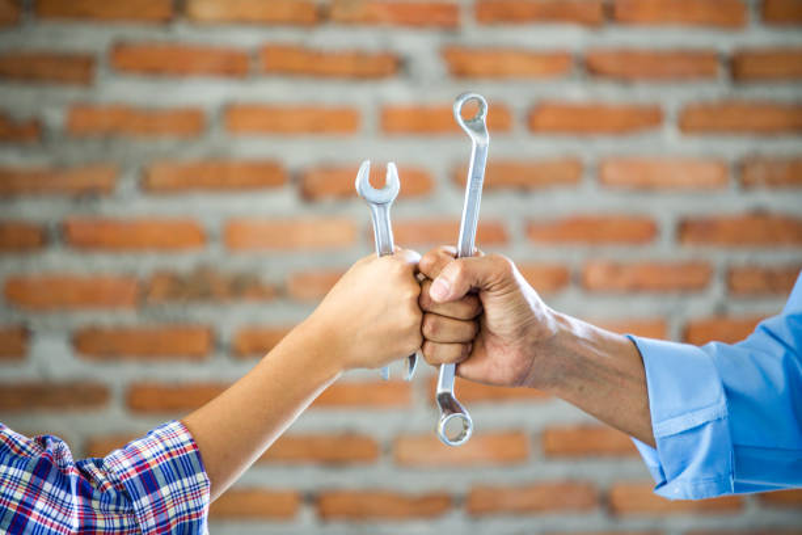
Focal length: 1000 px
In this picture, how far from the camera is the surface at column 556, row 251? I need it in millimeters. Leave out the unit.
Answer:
1048
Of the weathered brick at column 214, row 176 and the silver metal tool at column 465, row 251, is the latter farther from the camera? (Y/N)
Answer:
N
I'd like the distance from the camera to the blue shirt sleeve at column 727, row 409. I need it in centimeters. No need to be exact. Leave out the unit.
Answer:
79
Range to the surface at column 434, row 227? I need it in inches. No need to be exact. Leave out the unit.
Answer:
41
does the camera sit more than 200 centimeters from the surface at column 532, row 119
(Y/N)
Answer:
N
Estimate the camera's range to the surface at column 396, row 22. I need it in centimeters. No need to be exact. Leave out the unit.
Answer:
102
